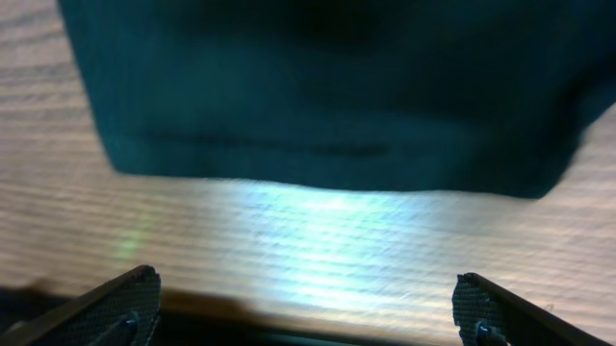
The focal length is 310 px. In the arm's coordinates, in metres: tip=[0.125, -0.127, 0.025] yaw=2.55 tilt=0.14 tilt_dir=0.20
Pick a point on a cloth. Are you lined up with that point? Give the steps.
Cloth: at (395, 95)
Where the gripper would land: (316, 208)
Error right in the image ≈ 0.025 m
Error up in the image ≈ 0.048 m
Image right, in the arm's axes = (cos(yaw), sin(yaw)) = (cos(2.55), sin(2.55)) = (-0.830, 0.558)
Image up, in the arm's axes = (-sin(yaw), cos(yaw)) = (-0.558, -0.830)
Move = error right · image right + error up · image up = 0.025 · (-0.830, 0.558) + 0.048 · (-0.558, -0.830) = (-0.048, -0.026) m
New position = tip + move = (0.125, -0.127) + (-0.048, -0.026) = (0.077, -0.153) m
Length of the move = √((-0.048)² + (-0.026)²) = 0.055 m
Lined up (within 0.02 m)? 0.055 ≥ 0.02, so no
